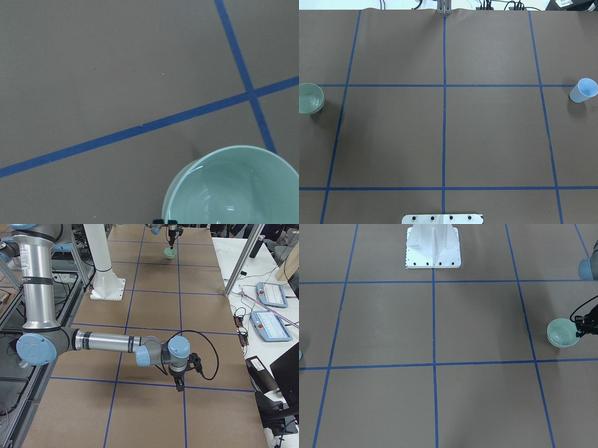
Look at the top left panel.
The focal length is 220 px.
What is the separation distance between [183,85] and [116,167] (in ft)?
0.396

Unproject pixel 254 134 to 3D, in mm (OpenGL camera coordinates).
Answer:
(121, -26, -253)

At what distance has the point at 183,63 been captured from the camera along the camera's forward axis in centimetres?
25.8

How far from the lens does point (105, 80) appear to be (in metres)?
0.255

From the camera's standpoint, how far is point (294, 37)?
26.2 cm

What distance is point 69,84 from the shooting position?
0.254 meters

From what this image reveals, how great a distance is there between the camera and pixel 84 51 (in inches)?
10.10

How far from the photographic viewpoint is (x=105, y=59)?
0.841ft

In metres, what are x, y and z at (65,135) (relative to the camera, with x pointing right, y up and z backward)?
(-0.095, -0.027, -0.250)

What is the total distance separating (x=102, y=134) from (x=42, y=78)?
3.71 inches

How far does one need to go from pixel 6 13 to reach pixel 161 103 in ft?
0.693

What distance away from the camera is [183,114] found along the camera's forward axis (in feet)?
0.832

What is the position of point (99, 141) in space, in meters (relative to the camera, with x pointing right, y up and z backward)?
(-0.057, -0.034, -0.250)

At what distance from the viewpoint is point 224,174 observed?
0.752 feet

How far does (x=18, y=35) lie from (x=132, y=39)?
0.133m

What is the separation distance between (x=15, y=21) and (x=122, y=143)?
190mm

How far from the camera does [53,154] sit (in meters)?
0.249

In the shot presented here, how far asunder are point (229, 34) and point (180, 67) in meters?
0.070
